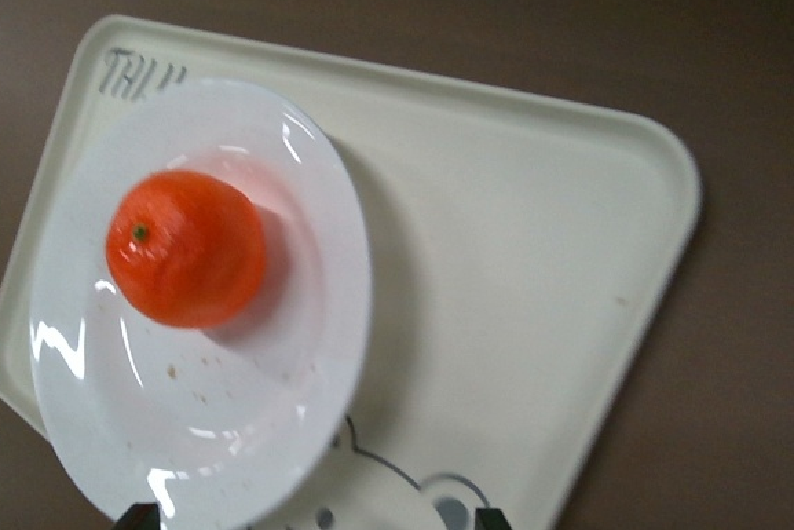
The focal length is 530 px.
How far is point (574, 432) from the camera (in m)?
0.20
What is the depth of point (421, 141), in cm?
24.4
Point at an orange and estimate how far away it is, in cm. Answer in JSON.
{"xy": [186, 247], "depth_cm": 21.9}
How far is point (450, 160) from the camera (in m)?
0.24
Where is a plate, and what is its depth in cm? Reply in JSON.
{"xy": [314, 227], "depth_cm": 24.0}
